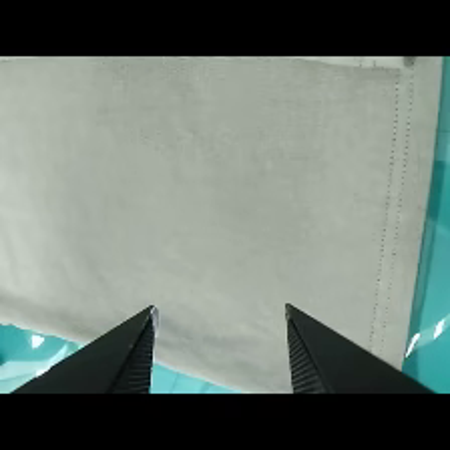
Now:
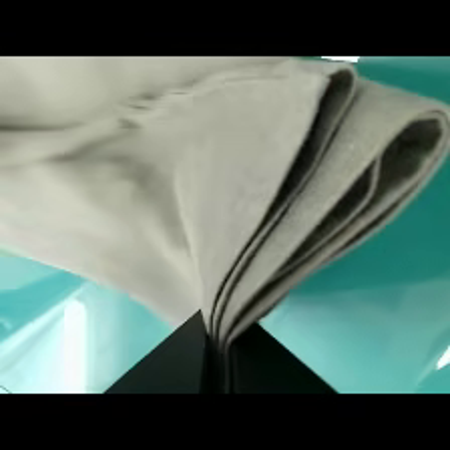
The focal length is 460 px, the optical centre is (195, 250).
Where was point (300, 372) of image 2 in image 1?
on the gripper
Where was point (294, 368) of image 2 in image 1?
on the gripper
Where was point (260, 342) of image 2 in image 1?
on the gripper
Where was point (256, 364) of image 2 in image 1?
on the gripper
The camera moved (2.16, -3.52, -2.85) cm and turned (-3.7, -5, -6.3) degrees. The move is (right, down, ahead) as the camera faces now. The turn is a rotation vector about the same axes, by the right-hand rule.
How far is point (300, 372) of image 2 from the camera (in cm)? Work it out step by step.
Match in image 1: it moves with the camera, so can't triangulate
Depth by eye ≈ 11.4 cm
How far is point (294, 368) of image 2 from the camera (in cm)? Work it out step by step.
Match in image 1: it moves with the camera, so can't triangulate
Depth by eye ≈ 11.6 cm
